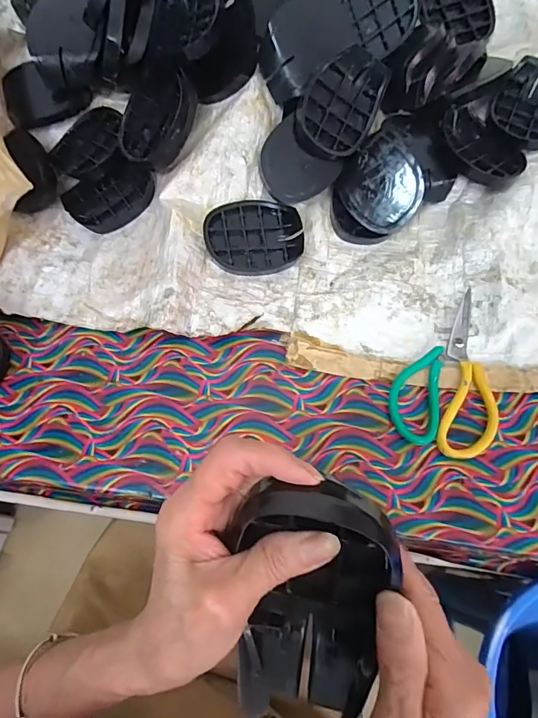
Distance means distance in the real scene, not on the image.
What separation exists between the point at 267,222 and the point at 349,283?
0.125 meters

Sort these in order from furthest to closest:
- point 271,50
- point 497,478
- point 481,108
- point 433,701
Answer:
point 481,108 → point 271,50 → point 497,478 → point 433,701

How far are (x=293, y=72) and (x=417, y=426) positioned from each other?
0.426 metres

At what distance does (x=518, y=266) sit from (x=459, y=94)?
0.225m

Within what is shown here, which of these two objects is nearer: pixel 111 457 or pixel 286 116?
pixel 111 457

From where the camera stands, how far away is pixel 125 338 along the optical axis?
482 mm

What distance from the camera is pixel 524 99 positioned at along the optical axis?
1.795ft

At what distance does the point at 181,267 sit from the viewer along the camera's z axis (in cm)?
48.1

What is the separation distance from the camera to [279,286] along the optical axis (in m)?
0.506

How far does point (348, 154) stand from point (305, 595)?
470 millimetres

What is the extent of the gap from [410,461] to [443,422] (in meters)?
0.054

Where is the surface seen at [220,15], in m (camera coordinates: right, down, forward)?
(-0.055, -0.385, 0.476)

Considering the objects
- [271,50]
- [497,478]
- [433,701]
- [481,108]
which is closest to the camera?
[433,701]

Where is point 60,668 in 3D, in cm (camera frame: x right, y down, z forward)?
(-11.8, 17.5, 23.9)

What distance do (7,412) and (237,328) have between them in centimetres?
25.7

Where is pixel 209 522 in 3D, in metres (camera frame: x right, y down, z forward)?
(-0.029, 0.080, 0.208)

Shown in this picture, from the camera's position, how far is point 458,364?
448mm

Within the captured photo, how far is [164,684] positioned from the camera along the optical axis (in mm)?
205

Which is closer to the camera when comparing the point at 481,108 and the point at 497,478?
the point at 497,478

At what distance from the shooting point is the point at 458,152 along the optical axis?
0.510m

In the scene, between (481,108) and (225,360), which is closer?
(225,360)

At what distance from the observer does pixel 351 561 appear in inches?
9.95

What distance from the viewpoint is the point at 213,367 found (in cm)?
46.6
